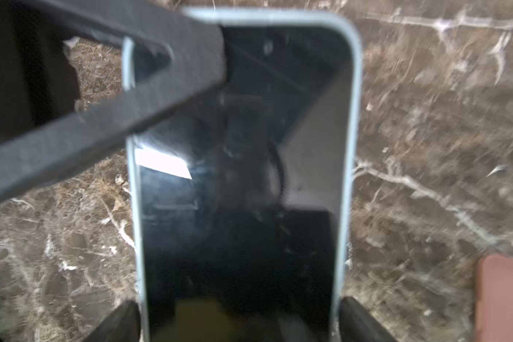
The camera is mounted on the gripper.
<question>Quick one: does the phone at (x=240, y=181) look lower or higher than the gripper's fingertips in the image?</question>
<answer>higher</answer>
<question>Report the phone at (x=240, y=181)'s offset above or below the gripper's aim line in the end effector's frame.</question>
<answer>up: 4.8 centimetres</answer>
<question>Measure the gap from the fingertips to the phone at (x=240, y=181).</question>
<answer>4.9 centimetres</answer>
